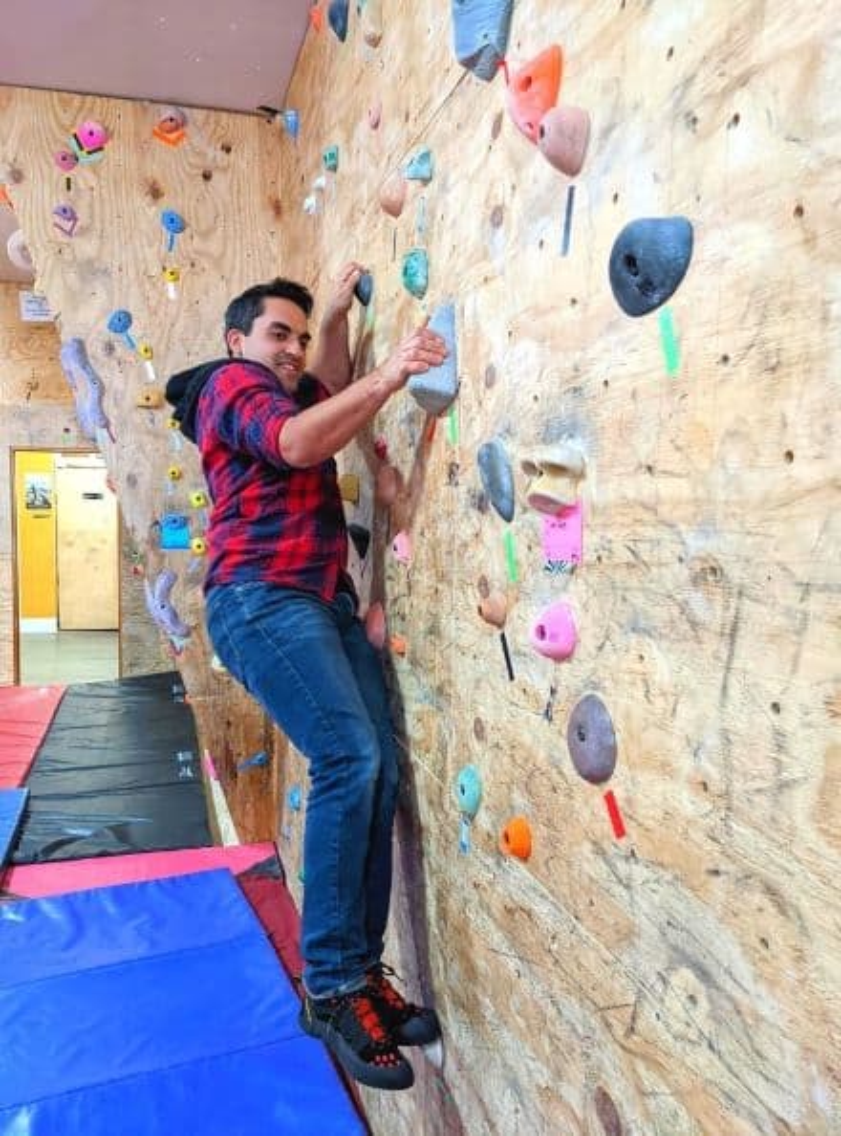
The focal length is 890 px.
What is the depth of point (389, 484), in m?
1.794
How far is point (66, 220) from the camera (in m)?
2.969
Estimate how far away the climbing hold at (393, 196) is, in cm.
163.0
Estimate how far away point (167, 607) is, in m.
3.195
